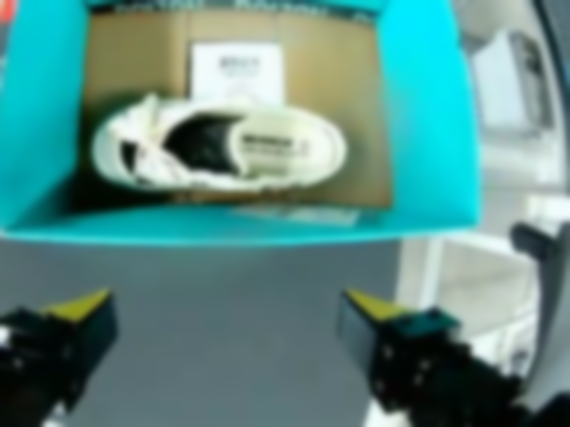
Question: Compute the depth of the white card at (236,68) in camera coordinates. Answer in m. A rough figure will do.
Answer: 0.33

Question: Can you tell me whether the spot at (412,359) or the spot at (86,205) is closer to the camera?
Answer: spot at (412,359)

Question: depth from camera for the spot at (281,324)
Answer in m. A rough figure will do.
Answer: 0.37

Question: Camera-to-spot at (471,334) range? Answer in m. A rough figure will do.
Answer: 1.26

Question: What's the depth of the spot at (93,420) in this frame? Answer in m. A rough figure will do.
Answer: 0.33

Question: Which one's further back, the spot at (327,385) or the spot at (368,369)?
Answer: spot at (327,385)

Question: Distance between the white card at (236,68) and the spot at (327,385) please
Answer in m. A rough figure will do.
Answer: 0.44

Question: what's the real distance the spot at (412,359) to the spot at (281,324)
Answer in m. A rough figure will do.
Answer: 0.32

